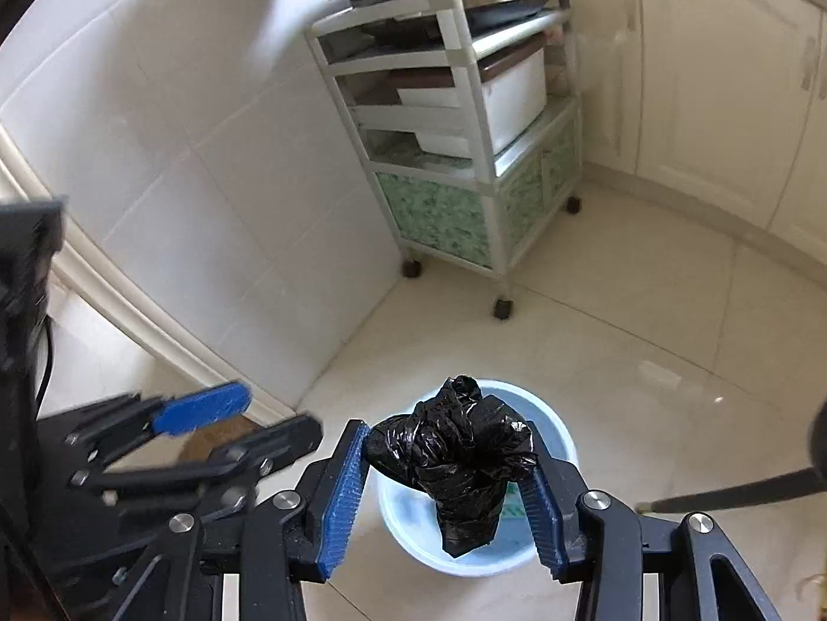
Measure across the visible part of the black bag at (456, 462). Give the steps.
Real size ≈ 3.7 cm
Edges: (423, 491), (516, 412)
Size in pixels = √((516 - 423)² + (491 - 412)²) = 122 px
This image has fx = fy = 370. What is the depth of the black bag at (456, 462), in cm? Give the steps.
Distance from the camera = focal length × real size / size in pixels = 370 × 3.7 / 122 = 11.2 cm
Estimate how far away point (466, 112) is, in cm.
46.3
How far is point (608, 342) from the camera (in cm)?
75.2
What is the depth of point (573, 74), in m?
0.63
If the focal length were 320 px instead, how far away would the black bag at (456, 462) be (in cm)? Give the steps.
Distance from the camera = focal length × real size / size in pixels = 320 × 3.7 / 122 = 9.7 cm
